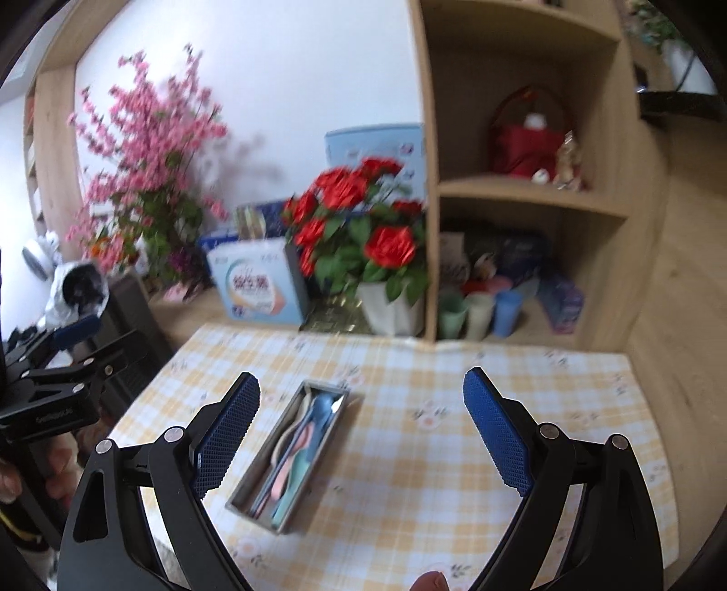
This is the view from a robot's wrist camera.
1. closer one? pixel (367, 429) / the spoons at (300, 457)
the spoons at (300, 457)
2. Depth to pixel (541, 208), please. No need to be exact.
around 681 mm
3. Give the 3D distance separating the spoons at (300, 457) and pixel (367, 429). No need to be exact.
around 128 mm
